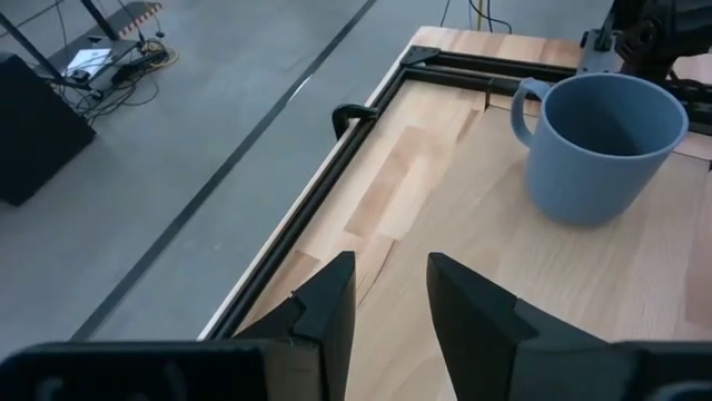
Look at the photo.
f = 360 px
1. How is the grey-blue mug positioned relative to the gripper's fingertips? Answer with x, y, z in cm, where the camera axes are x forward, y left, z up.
(16.7, -18.7, 8.1)
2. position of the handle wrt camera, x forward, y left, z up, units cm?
(28.5, -14.0, 9.3)
